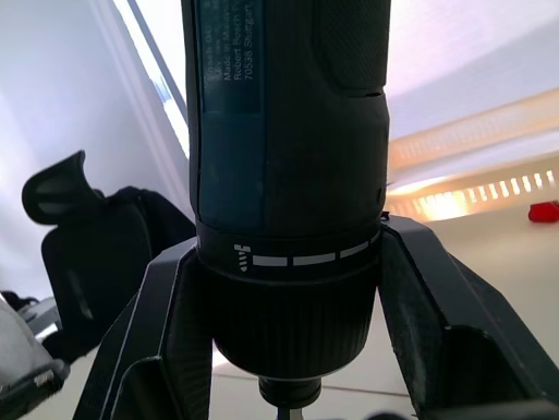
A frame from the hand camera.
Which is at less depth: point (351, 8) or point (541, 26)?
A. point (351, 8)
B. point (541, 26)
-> A.
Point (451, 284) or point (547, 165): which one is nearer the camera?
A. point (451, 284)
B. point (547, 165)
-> A.
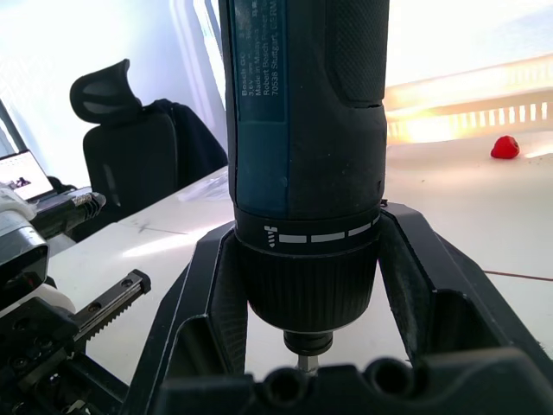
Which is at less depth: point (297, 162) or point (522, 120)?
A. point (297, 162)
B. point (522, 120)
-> A.
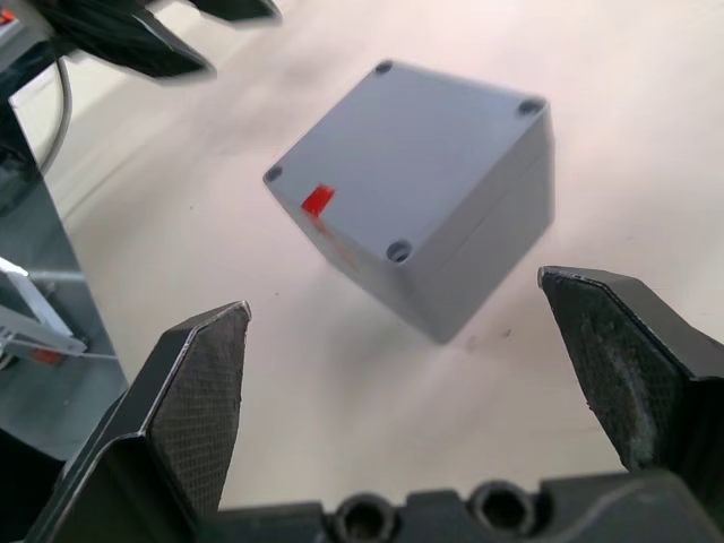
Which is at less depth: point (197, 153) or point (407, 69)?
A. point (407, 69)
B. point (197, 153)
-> A.
